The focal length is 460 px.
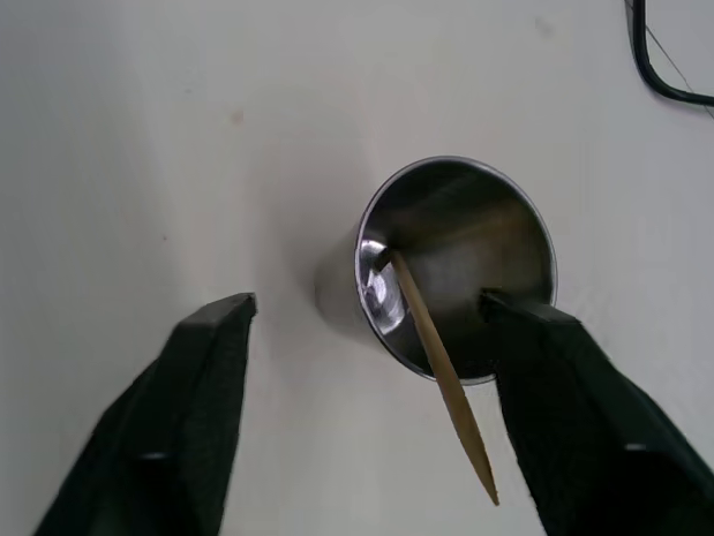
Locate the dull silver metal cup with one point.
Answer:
[457,268]

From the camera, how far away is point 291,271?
205 millimetres

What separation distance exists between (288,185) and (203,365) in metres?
0.157

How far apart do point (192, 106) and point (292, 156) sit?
0.164 feet

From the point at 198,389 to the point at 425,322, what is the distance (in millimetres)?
92

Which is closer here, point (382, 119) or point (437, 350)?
point (437, 350)

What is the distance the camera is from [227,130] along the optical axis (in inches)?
8.16

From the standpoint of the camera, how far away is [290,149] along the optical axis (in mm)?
216

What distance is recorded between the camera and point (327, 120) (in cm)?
22.4

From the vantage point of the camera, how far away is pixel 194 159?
201 mm

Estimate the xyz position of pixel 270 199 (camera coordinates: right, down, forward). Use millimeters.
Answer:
(-40, -31, 209)

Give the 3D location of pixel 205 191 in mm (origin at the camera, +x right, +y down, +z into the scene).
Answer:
(-67, -34, 201)

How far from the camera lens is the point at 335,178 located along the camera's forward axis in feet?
0.724

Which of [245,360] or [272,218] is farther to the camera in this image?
[272,218]

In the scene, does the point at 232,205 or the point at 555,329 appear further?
the point at 232,205

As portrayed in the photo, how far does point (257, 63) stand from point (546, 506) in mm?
213

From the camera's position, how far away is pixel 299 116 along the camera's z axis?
219mm

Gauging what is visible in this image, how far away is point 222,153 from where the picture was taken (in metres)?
0.205
